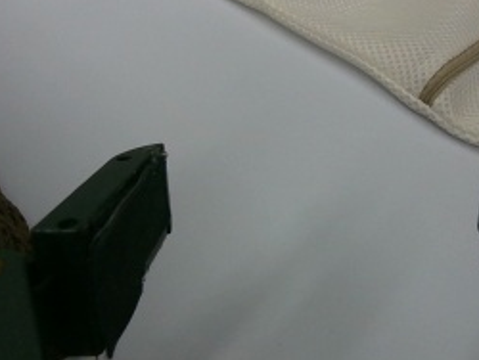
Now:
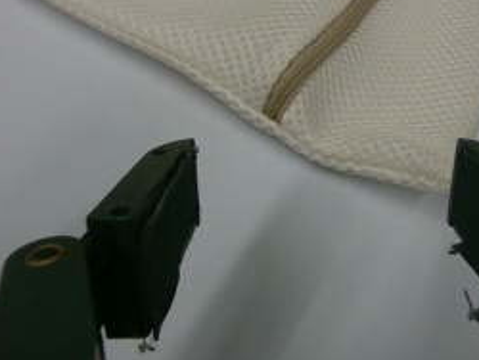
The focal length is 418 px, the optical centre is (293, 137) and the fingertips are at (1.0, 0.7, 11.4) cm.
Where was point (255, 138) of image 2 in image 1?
[410, 117]
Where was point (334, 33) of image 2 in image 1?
[472, 53]
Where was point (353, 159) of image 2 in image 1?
out of view
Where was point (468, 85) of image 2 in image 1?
out of view
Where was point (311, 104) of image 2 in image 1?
[455, 95]
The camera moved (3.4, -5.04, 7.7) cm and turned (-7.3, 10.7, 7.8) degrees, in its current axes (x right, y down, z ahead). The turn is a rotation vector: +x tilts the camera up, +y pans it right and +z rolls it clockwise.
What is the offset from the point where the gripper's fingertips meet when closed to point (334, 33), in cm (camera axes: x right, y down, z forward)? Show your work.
In image 1: (472, 53)
Lens distortion: small
Corrected for the turn = (472, 53) rotated by (7.3, -10.7, -7.8) degrees = (374, -16)
Disparity in y = -16 - 33 = -49 px
Pixels from centre = -16 - 137 = -153 px
Depth = (focal length * move down - pixels from centre * move ahead) / disparity = (418 * (-5.04) - (-153) * 7.7) / (-49) = (-2106.72 - (-1178.1)) / (-49) = -928.62 / (-49) = 19.0 cm
Right of the camera = (x - centre x) * depth / focal length = (334 - 293) * 19.0 / 418 = 1.9 cm
Down from the camera = (y - centre y) * depth / focal length = (33 - 137) * 19.0 / 418 = -4.7 cm
Offset = (right, down, depth) - fingertips = (1.9, -4.7, 19.0) - (1.0, 0.7, 11.4) = (0.9, -5.4, 7.6) cm
Would closing now pinch that exact spot? no
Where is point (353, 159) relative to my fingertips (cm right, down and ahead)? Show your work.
In image 1: out of view, so can't triangulate
Depth: about 15.7 cm
Right of the camera = (x - centre x) * depth / focal length = (353 - 293) * 15.7 / 418 = 2.3 cm
Down from the camera = (y - centre y) * depth / focal length = (159 - 137) * 15.7 / 418 = 0.8 cm
Offset = (right, down, depth) - fingertips = (2.3, 0.8, 15.7) - (1.0, 0.7, 11.4) = (1.3, 0.1, 4.3) cm
Would closing now pinch that exact spot? no
